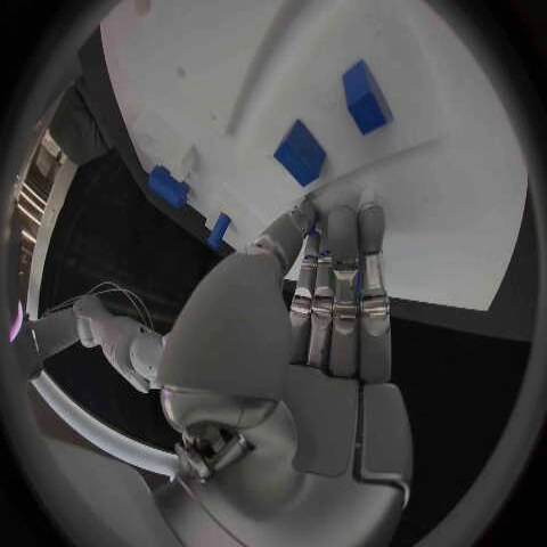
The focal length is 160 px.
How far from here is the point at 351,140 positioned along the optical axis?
0.055 m

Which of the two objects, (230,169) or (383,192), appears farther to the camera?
(230,169)

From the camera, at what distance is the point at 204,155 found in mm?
122

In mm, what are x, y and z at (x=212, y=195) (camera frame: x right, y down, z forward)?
(-86, -85, 188)

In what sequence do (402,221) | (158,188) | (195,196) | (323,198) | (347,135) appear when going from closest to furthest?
(347,135)
(402,221)
(323,198)
(158,188)
(195,196)

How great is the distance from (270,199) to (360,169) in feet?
0.280

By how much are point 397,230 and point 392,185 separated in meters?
0.033

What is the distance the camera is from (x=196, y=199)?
22.8 cm

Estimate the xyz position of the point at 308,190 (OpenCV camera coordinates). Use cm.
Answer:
(2.3, -4.6, 10.0)

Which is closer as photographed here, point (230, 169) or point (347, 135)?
point (347, 135)

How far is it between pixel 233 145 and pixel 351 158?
0.086 m

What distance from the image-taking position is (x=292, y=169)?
6.6 cm

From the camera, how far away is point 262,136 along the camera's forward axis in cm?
8.1

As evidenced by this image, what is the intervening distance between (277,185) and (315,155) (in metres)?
0.055

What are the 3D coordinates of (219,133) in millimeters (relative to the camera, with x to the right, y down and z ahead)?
(-39, -78, 86)

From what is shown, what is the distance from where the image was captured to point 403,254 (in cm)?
9.8

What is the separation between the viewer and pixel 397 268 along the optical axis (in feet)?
0.379

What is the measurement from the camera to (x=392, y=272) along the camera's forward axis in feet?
0.410

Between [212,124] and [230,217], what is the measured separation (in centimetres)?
10.9

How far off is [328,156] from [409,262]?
100 millimetres

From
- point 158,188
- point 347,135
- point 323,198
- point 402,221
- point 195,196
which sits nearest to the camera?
point 347,135

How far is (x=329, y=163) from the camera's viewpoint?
0.072m
